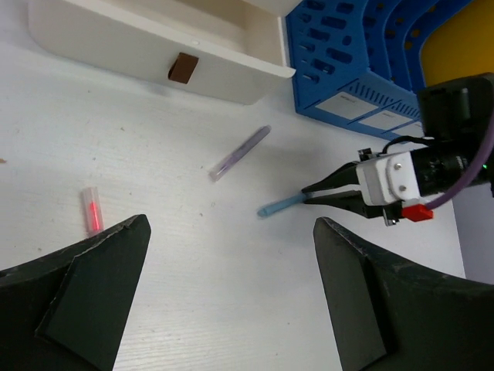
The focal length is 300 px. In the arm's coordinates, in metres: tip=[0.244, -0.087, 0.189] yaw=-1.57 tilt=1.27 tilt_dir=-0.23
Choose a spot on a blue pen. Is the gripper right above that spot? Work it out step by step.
Blue pen: pixel (282, 205)
Where the gripper would land: (128, 252)
Gap right in the picture ≈ 0.190 m
Gap up in the picture ≈ 0.072 m
Picture right, in the arm's axes = (cos(yaw), sin(yaw)) = (cos(-1.57), sin(-1.57)) = (0.001, -1.000)
Picture up, in the arm's axes = (-sin(yaw), cos(yaw)) = (1.000, 0.001)
Move = gap right × picture right + gap up × picture up = 0.190 × (0.001, -1.000) + 0.072 × (1.000, 0.001) = (0.072, -0.190) m
New position = tip + move = (0.244, -0.087) + (0.072, -0.190) = (0.316, -0.277) m
Length of the move = √(0.072² + (-0.190)²) = 0.203 m
Lined up (within 0.02 m)? 0.203 ≥ 0.02, so no
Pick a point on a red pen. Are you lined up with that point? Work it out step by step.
Red pen: pixel (92, 210)
Where the gripper would land: (128, 252)
Gap right in the picture ≈ -0.037 m
Gap up in the picture ≈ 0.034 m
Picture right, in the arm's axes = (cos(yaw), sin(yaw)) = (cos(-1.57), sin(-1.57)) = (0.001, -1.000)
Picture up, in the arm's axes = (-sin(yaw), cos(yaw)) = (1.000, 0.001)
Move = gap right × picture right + gap up × picture up = -0.037 × (0.001, -1.000) + 0.034 × (1.000, 0.001) = (0.034, 0.037) m
New position = tip + move = (0.244, -0.087) + (0.034, 0.037) = (0.278, -0.050) m
Length of the move = √(0.034² + 0.037²) = 0.050 m
Lined up (within 0.02 m)? 0.050 ≥ 0.02, so no
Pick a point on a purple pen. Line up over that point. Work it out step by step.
Purple pen: pixel (241, 152)
Where the gripper would land: (128, 252)
Gap right in the picture ≈ 0.122 m
Gap up in the picture ≈ 0.130 m
Picture right, in the arm's axes = (cos(yaw), sin(yaw)) = (cos(-1.57), sin(-1.57)) = (0.001, -1.000)
Picture up, in the arm's axes = (-sin(yaw), cos(yaw)) = (1.000, 0.001)
Move = gap right × picture right + gap up × picture up = 0.122 × (0.001, -1.000) + 0.130 × (1.000, 0.001) = (0.130, -0.122) m
New position = tip + move = (0.244, -0.087) + (0.130, -0.122) = (0.374, -0.209) m
Length of the move = √(0.130² + (-0.122)²) = 0.178 m
Lined up before moving (within 0.02 m)? 0.178 ≥ 0.02, so no
